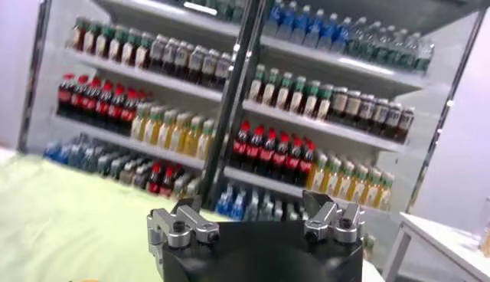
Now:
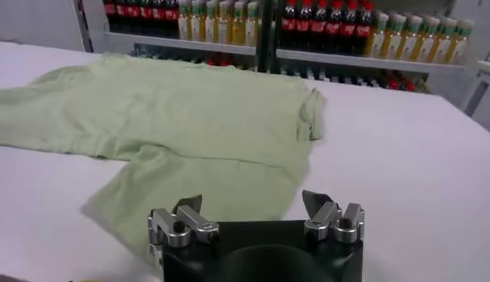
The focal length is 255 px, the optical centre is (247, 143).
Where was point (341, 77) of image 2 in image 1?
[284, 202]
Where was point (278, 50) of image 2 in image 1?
[226, 169]
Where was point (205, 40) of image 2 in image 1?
[156, 144]
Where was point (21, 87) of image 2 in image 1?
out of view
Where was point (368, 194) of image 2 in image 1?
out of view
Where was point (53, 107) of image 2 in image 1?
out of view
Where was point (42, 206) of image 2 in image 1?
out of view
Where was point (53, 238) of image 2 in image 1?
out of view
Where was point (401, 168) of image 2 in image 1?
out of view
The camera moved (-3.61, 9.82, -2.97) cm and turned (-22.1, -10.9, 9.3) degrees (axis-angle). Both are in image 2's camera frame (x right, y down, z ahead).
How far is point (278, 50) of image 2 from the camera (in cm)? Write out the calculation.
In image 1: (226, 169)
Lens distortion: small
Corrected for the turn = (226, 169) rotated by (22.1, 10.9, -9.3) degrees = (272, 68)
Parallax in y = 68 - 50 = 18 px
Pixels from centre = 68 - 143 = -75 px
Depth = (focal length * move down - pixels from centre * move ahead) / parallax = (255 * 9.82 - (-75) * (-2.97)) / 18 = (2504.1 - 222.75) / 18 = 2281.35 / 18 = 126.7 cm
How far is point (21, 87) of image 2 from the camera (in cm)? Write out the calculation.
In image 1: out of view, so can't triangulate
Estimated depth ~ 49.6 cm
